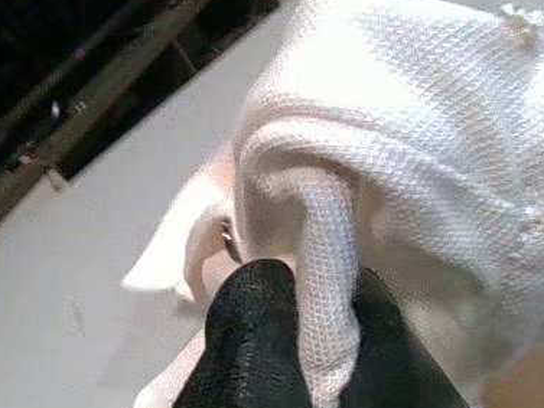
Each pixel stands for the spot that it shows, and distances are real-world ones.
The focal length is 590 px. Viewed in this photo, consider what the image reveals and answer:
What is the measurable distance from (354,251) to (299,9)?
3.6cm

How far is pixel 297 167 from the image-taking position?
0.07 m

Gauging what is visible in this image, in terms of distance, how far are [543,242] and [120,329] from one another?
30.7 centimetres

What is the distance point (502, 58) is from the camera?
0.07 m

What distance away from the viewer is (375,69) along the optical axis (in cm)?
7.3

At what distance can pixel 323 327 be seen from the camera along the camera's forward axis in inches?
2.61

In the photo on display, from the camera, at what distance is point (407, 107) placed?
7.1cm

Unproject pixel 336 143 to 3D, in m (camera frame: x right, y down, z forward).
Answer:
(0.007, -0.007, 0.069)

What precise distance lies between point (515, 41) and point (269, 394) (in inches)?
2.09

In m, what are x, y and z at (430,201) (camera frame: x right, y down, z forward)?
(0.019, 0.000, 0.071)

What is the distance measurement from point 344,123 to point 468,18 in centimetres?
2.1

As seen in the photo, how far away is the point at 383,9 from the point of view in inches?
2.98

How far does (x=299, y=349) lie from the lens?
0.217ft

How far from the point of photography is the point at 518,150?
0.247 ft

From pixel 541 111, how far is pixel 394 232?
2.4 centimetres

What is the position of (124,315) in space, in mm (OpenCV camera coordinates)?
(-92, 69, 359)

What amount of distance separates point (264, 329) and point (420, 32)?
0.04m

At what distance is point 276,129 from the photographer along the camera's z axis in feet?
0.24
